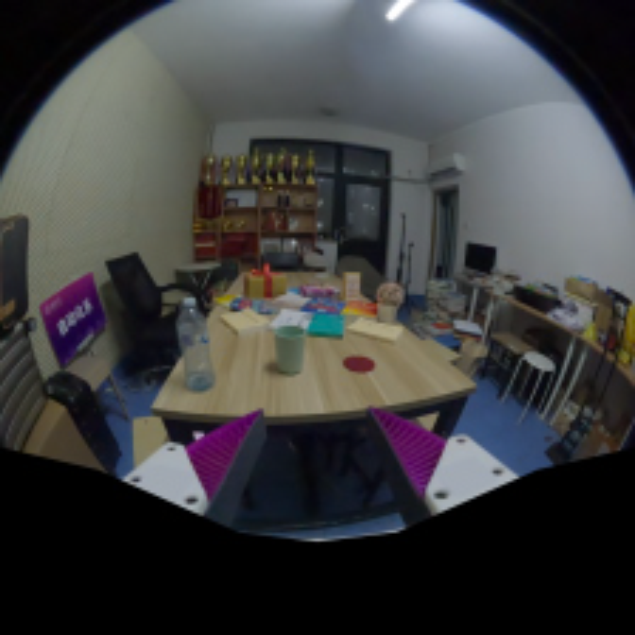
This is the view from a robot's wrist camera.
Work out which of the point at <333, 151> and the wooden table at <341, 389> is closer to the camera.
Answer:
wooden table at <341, 389>
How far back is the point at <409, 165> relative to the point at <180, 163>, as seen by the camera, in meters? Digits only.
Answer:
1.31
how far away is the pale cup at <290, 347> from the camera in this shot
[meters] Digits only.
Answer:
0.59
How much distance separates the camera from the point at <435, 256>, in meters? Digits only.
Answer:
4.00
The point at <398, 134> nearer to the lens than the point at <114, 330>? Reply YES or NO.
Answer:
NO
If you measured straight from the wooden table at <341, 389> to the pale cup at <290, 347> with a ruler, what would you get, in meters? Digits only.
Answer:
0.16
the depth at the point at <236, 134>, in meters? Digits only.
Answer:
2.95
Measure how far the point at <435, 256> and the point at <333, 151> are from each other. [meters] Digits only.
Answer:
2.52
